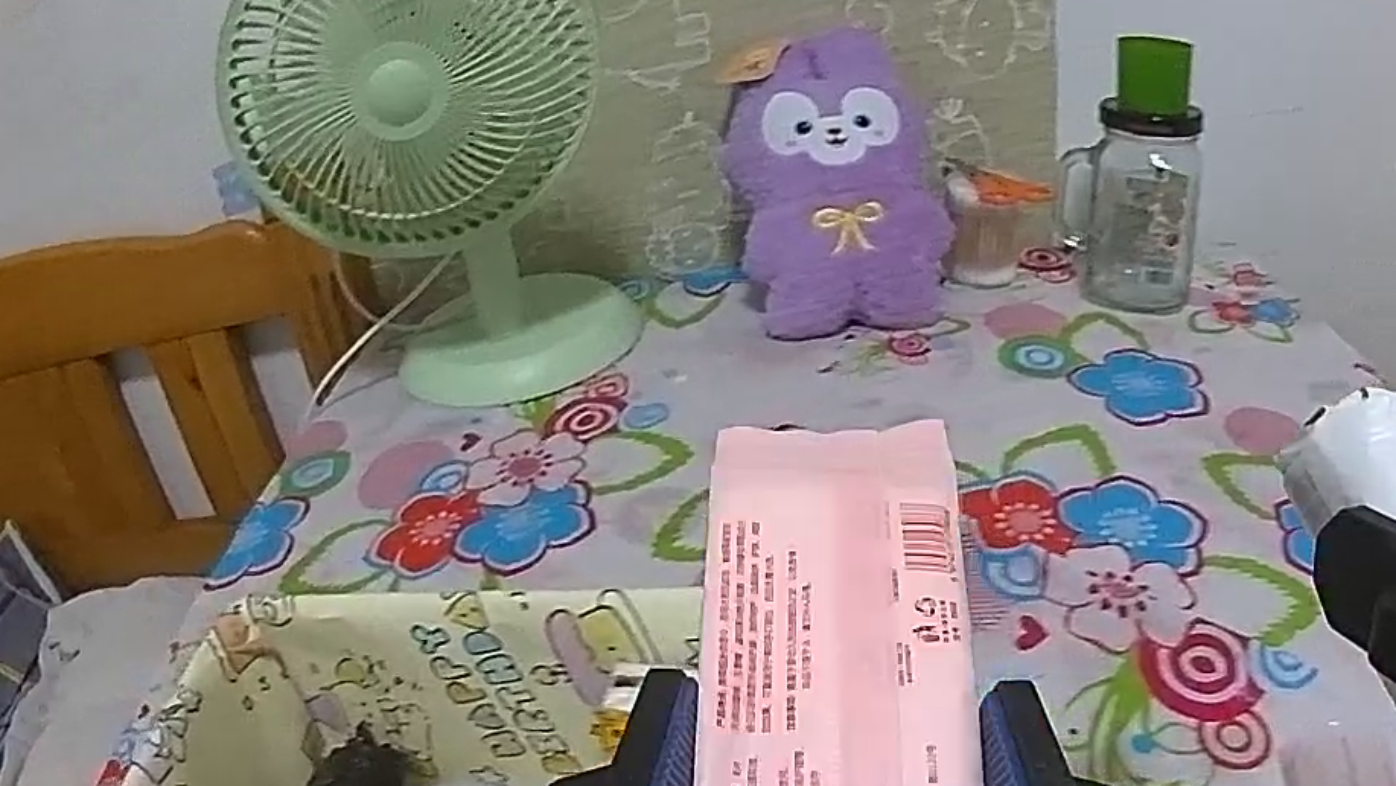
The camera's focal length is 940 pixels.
Question: Is the purple plush toy more than 7 cm wide?
Answer: yes

Question: To get the green lid onto the purple plush toy, is the required image direction down or up?
Answer: down

Question: Tell me which way the green lid should move sideways to be centred in the frame.
Answer: left

